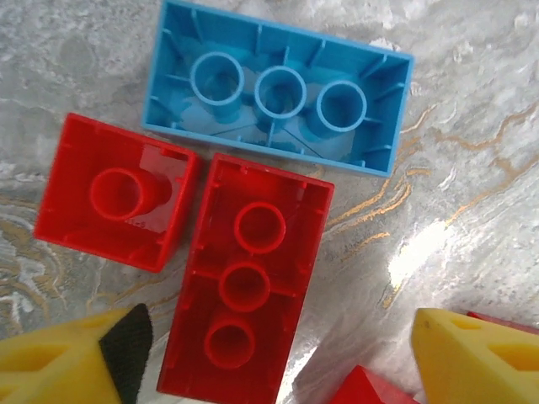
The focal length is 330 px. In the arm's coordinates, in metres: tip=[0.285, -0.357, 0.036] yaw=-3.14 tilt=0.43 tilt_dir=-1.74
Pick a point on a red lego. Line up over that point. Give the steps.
Red lego: at (240, 281)
Spot straight below the gripper: (278, 326)
Offset right in the image ≈ -0.010 m
Offset up in the image ≈ 0.012 m
Image right, in the arm's axes = (cos(yaw), sin(yaw)) = (cos(-3.14), sin(-3.14)) = (-1.000, -0.002)
Image up, in the arm's axes = (-sin(yaw), cos(yaw)) = (0.002, -1.000)
Move = offset right * image right + offset up * image up = -0.010 * (-1.000, -0.002) + 0.012 * (0.002, -1.000) = (0.010, -0.012) m
Target = tip + move = (0.285, -0.357) + (0.010, -0.012) = (0.295, -0.369) m
Length of the move = sqrt(0.010^2 + (-0.012)^2) = 0.016 m
Lined up to begin with (within 0.02 m)? 0.016 < 0.02, so yes
